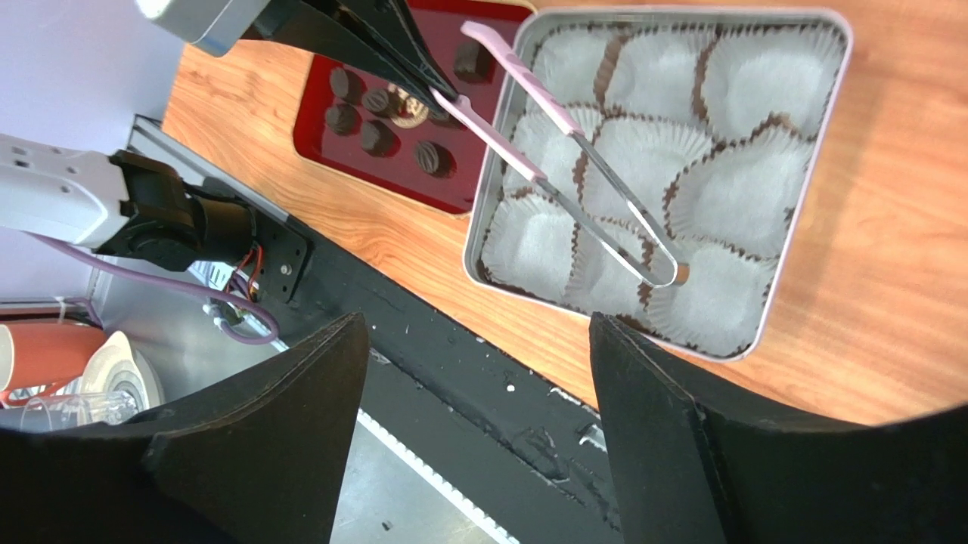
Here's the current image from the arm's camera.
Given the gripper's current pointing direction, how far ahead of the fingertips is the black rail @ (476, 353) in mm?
113 mm
